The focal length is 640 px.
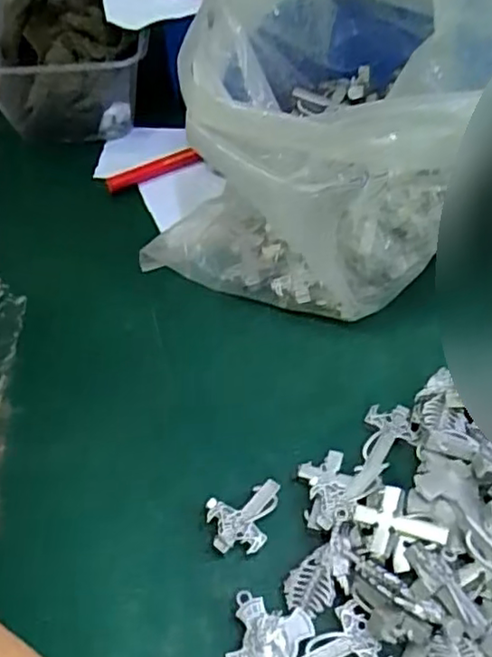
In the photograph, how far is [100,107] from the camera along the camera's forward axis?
1.387 ft

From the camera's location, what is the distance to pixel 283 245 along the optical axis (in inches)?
12.22

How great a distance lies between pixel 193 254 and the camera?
33.6cm

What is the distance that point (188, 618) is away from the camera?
23.1cm

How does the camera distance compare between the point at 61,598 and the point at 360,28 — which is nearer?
the point at 61,598

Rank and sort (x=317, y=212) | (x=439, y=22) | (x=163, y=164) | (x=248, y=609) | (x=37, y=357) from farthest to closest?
1. (x=163, y=164)
2. (x=37, y=357)
3. (x=317, y=212)
4. (x=439, y=22)
5. (x=248, y=609)

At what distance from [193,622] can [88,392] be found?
0.387ft

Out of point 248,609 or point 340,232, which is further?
point 340,232

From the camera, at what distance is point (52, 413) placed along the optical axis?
29.6cm

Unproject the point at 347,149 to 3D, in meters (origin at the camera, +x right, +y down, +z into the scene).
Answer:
(0.041, -0.072, 0.259)

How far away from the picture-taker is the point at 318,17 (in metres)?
0.310

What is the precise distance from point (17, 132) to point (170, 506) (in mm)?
305

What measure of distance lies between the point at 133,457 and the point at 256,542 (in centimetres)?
6.9

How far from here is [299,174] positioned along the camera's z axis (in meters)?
0.271

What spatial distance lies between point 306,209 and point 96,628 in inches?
7.37

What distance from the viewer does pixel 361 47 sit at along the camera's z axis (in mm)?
344

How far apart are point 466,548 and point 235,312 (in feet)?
0.517

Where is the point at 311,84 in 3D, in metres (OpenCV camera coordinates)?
(0.036, -0.132, 0.352)

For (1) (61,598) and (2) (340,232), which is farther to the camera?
(2) (340,232)

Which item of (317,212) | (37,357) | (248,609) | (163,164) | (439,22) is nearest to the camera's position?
(248,609)

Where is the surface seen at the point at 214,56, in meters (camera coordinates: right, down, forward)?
(-0.014, -0.119, 0.285)

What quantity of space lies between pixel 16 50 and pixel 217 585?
409mm

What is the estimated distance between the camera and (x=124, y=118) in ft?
1.428
